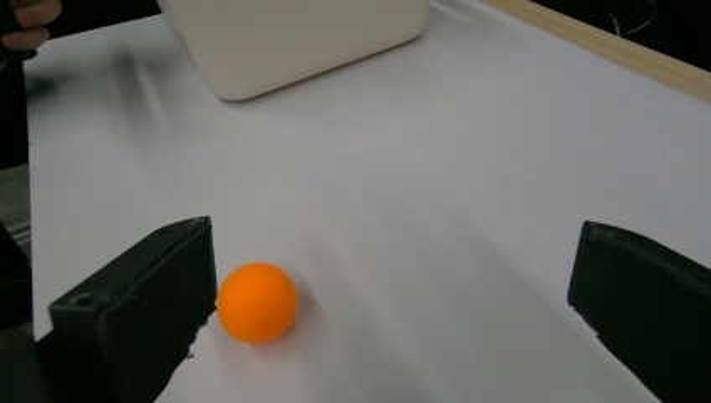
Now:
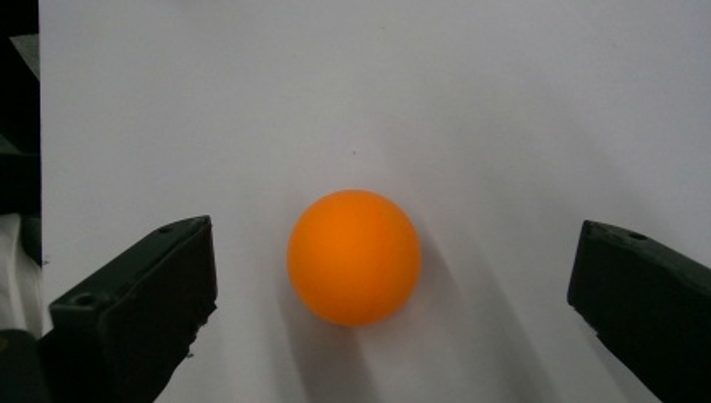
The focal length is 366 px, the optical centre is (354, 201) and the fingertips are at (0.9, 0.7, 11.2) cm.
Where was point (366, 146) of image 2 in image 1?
[270, 238]
